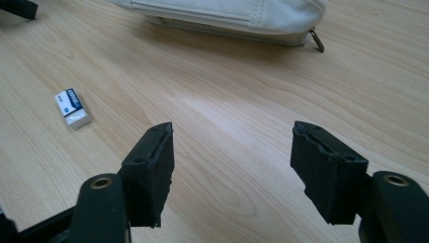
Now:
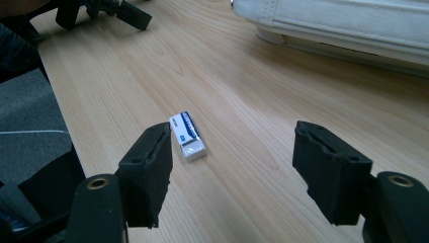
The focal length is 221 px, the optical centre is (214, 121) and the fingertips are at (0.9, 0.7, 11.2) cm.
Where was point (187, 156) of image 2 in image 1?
[70, 124]
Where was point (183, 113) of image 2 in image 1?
[68, 90]
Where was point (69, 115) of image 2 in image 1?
out of view
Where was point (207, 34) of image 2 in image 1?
[99, 20]
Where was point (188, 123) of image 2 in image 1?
[72, 98]
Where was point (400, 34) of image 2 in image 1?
[213, 8]
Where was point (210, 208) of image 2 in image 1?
[92, 161]
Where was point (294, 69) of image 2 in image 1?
[172, 44]
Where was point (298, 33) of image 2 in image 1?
[153, 12]
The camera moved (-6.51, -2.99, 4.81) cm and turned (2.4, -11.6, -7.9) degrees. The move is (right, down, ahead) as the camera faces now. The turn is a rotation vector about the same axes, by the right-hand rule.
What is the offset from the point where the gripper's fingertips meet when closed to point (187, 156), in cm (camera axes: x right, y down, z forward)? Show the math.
Same point in image 1: (70, 124)
Lens distortion: small
With the camera's turn undone = (70, 124) rotated by (-2.4, 11.6, 7.9) degrees = (127, 118)
Shift in x = 127 - 187 = -60 px
Pixels from centre = 127 - 214 = -87 px
Depth = (focal length × move right - pixels from centre × move ahead) / shift = (221 × (-6.51) - (-87) × 4.81) / (-60) = (-1438.71 - (-418.47)) / (-60) = -1020.24 / (-60) = 17.0 cm
Right of the camera = (x - centre x) × depth / focal length = (187 - 214) × 17.0 / 221 = -2.1 cm
Down from the camera = (y - centre y) × depth / focal length = (156 - 121) × 17.0 / 221 = 2.7 cm
From the fingertips = (right, down, depth) - fingertips = (-2.1, 2.7, 17.0) - (0.9, 0.7, 11.2) = (-3.0, 2.0, 5.8) cm
Between the fingers? no
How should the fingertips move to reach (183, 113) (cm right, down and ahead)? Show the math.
Same point in image 1: (68, 90)
Lens distortion: small
With the camera's turn undone = (68, 90) rotated by (-2.4, 11.6, 7.9) degrees = (130, 87)
Shift in x = 130 - 183 = -53 px
Pixels from centre = 130 - 214 = -84 px
Depth = (focal length × move right - pixels from centre × move ahead) / shift = (221 × (-6.51) - (-84) × 4.81) / (-53) = (-1438.71 - (-404.04)) / (-53) = -1034.67 / (-53) = 19.5 cm
Right of the camera = (x - centre x) × depth / focal length = (183 - 214) × 19.5 / 221 = -2.7 cm
Down from the camera = (y - centre y) × depth / focal length = (113 - 121) × 19.5 / 221 = -0.7 cm
From the fingertips = (right, down, depth) - fingertips = (-2.7, -0.7, 19.5) - (0.9, 0.7, 11.2) = (-3.6, -1.4, 8.3) cm
Between the fingers? no
